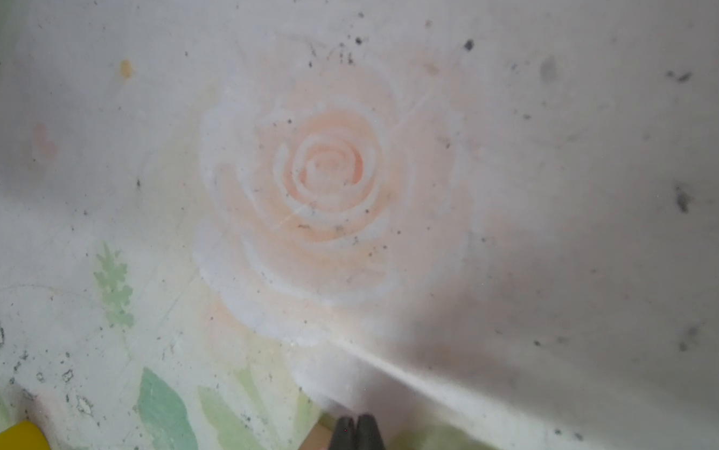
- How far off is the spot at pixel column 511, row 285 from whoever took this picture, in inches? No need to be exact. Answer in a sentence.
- The range from the camera to the spot at pixel column 511, row 285 is 4 in.
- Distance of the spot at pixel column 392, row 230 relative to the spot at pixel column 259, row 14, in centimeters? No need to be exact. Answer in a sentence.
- The 3D distance between the spot at pixel column 259, row 14 and the spot at pixel column 392, row 230 comes to 7 cm.
